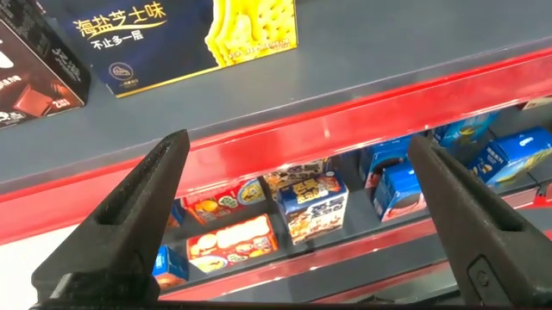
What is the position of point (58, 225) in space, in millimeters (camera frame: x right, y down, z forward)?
(-166, 51, 214)

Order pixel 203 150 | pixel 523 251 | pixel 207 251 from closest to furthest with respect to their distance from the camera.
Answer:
pixel 523 251 → pixel 203 150 → pixel 207 251

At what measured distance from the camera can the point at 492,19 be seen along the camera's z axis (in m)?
0.23

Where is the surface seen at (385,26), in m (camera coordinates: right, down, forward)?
(0.093, -0.112, 0.235)

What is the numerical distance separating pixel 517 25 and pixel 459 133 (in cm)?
39.3

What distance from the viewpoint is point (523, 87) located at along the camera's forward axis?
0.22 metres

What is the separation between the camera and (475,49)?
8.22 inches

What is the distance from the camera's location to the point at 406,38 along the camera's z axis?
224 mm

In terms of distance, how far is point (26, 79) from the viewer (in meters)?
0.20

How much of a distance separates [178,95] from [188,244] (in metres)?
0.35

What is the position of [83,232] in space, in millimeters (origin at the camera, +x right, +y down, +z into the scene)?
(-51, 20, 74)

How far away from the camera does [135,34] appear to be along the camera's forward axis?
0.622 ft

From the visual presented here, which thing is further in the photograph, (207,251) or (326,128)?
(207,251)

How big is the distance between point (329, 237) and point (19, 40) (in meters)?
0.50

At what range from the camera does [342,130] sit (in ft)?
0.70

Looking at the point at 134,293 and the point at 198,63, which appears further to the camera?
the point at 198,63

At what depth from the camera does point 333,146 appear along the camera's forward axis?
0.22 m

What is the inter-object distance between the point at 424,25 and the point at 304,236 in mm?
391

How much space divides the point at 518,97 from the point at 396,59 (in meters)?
0.11

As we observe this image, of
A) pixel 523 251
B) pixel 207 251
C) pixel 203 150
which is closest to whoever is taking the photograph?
pixel 523 251

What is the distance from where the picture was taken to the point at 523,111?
652 millimetres

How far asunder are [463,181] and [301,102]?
0.12 meters

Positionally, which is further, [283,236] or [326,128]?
[283,236]
